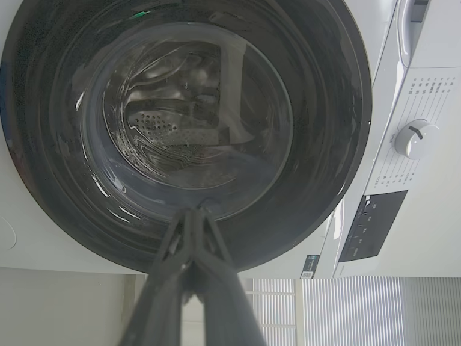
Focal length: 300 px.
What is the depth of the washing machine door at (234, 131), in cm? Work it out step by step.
Physical size ≈ 49.6 cm
Edges: (4, 131), (368, 131)
Apparent size = 368 − 4 = 364 px
Distance = focal length × physical size ÷ apparent size = 300 × 49.6 ÷ 364 = 40.9 cm
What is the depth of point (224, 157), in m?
0.49
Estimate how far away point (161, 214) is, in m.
0.53
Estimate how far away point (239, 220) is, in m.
0.49
